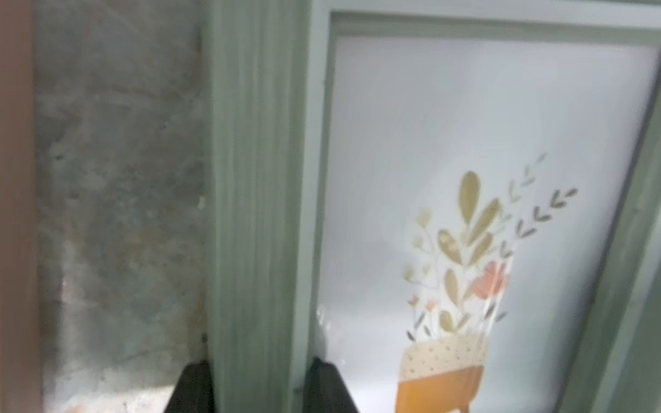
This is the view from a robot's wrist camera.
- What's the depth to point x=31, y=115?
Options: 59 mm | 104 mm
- 59 mm
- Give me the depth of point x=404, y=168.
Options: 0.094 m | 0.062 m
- 0.094 m
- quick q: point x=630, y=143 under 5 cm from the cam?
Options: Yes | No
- No
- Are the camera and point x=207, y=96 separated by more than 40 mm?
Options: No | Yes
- Yes
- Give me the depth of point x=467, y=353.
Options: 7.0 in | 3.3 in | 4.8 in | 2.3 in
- 4.8 in
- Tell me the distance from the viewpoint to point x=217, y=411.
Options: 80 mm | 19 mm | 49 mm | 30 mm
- 80 mm
